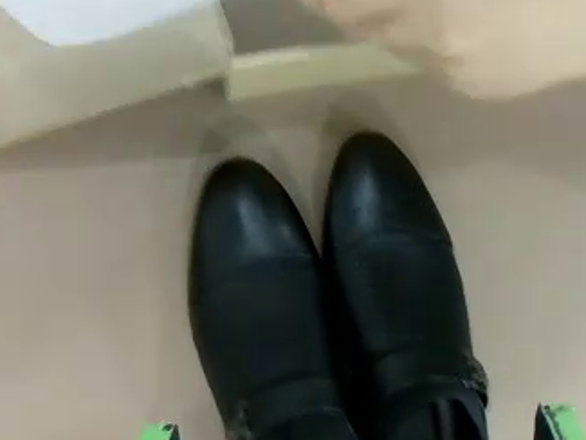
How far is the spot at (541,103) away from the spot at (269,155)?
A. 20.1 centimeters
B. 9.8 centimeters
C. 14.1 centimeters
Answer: A. 20.1 centimeters
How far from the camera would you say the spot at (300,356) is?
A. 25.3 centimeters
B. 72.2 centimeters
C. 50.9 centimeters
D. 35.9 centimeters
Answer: D. 35.9 centimeters
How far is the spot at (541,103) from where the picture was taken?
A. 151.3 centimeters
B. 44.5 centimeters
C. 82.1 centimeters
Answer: B. 44.5 centimeters
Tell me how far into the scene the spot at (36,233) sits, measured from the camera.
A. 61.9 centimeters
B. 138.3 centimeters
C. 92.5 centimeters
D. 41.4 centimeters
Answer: D. 41.4 centimeters
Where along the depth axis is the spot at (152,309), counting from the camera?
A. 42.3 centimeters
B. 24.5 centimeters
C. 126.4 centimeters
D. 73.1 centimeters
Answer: A. 42.3 centimeters
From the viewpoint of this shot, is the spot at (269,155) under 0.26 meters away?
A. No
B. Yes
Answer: A. No
